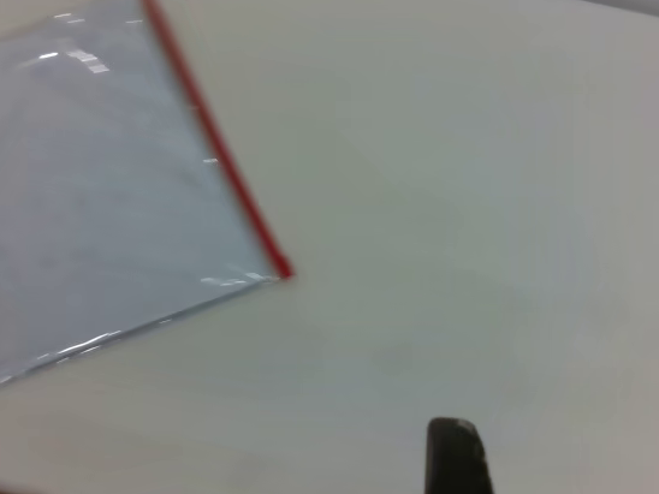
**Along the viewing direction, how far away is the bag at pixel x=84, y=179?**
approx. 57.6 centimeters

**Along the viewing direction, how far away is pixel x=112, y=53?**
approx. 65.6 centimeters

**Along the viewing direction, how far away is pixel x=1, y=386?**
approx. 47.7 centimeters

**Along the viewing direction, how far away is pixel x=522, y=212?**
approx. 60.1 centimeters

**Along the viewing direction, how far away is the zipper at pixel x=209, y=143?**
approx. 60.9 centimeters

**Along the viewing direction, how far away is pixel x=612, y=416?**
approx. 50.7 centimeters

